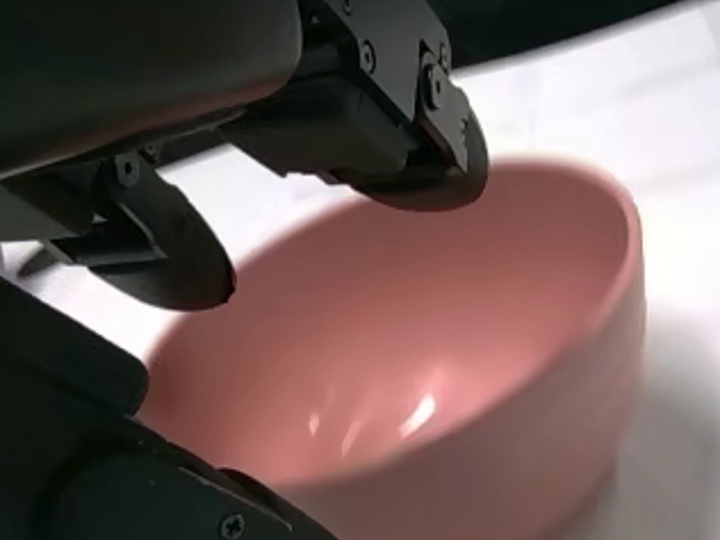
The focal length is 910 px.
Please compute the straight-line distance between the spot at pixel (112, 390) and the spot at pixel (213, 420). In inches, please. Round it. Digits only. 6
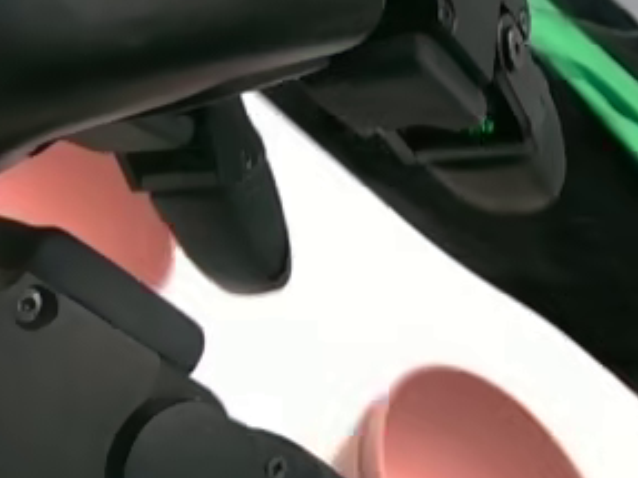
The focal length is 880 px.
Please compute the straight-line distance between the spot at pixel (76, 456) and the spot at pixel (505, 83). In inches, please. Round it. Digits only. 3
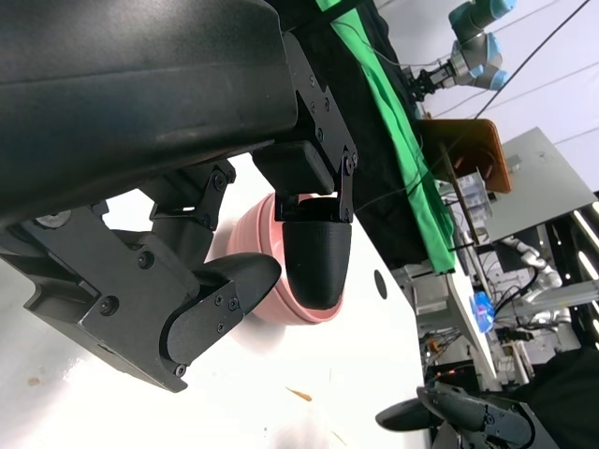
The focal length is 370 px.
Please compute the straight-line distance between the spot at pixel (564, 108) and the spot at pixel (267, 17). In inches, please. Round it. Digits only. 97
